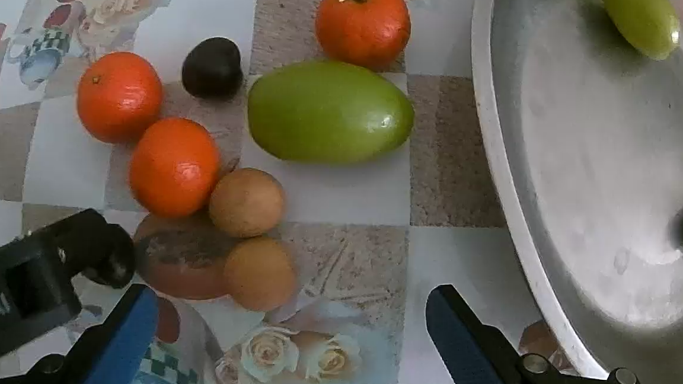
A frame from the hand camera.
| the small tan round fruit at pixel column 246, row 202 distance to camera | 12.1 centimetres |
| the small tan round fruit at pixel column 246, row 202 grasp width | 2.6 centimetres |
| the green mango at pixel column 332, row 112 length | 5.6 centimetres |
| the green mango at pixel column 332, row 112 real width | 3.4 centimetres |
